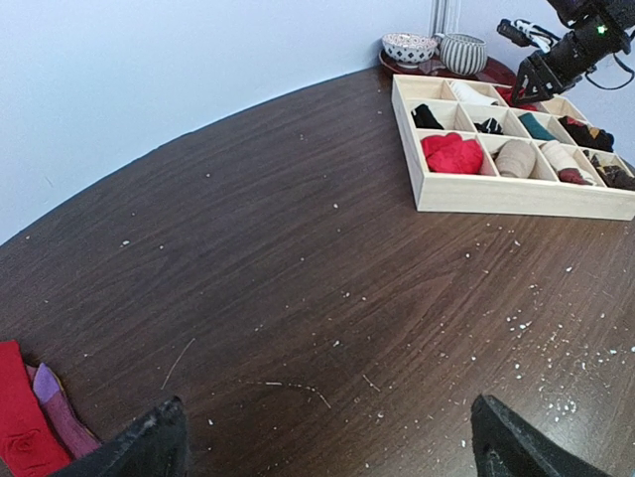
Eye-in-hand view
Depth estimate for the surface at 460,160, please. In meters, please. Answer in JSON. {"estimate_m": 0.345}
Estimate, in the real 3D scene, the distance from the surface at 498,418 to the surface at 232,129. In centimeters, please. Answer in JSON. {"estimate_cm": 50.7}
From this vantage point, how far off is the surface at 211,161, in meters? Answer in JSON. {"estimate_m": 0.434}
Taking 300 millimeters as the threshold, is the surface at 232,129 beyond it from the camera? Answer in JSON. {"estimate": true}
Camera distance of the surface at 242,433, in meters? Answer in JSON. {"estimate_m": 0.222}
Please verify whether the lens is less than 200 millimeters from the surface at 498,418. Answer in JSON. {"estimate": true}
